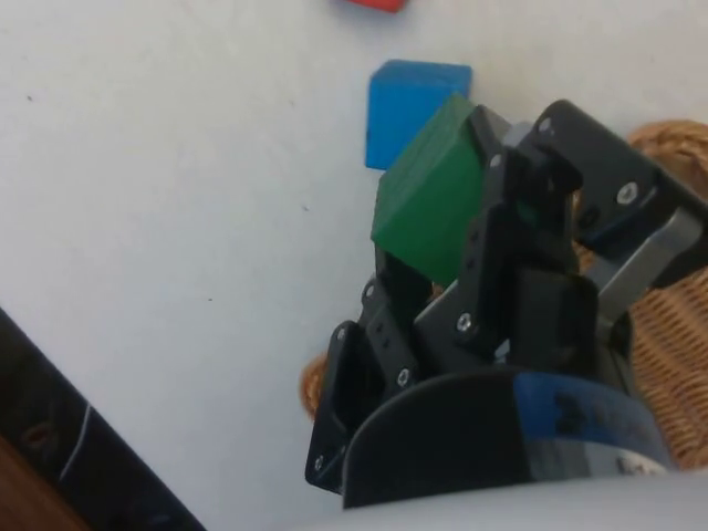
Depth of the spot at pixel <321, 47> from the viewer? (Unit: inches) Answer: 15.6 inches
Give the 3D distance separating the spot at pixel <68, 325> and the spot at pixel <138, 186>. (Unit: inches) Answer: 6.2 inches
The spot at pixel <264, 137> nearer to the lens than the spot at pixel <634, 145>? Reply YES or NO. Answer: NO
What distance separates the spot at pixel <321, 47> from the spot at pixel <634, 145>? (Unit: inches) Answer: 7.2 inches
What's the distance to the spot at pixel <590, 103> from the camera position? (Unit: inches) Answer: 14.8 inches
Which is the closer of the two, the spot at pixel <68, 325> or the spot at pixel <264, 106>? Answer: The spot at pixel <264, 106>
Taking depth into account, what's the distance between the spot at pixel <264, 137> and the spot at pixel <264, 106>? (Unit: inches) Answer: 0.8 inches
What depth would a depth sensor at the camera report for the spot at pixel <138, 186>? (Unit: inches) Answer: 18.7 inches
